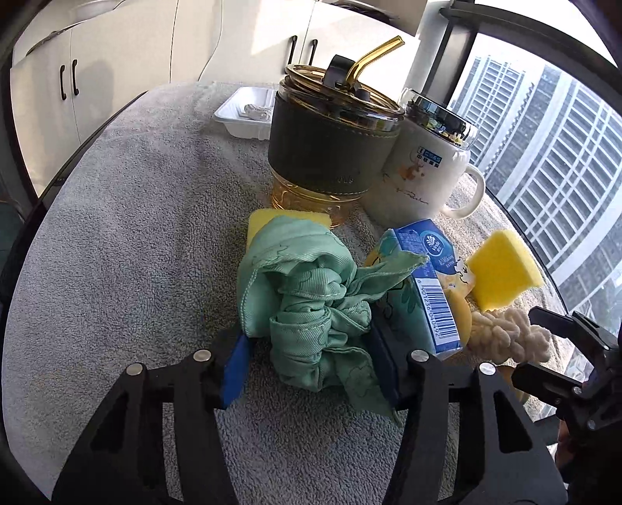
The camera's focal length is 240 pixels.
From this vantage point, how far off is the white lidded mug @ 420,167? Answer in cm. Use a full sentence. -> From the lens, the white lidded mug @ 420,167 is about 16.4cm away.
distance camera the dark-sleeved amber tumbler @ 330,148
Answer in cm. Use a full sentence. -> The dark-sleeved amber tumbler @ 330,148 appears at a camera distance of 12.9cm.
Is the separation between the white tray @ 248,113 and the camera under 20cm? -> No
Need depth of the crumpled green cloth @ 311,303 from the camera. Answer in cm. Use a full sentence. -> The range from the camera to the crumpled green cloth @ 311,303 is 9.0cm.
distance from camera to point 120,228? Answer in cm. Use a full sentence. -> Point 120,228 lies at roughly 14.6cm from the camera.
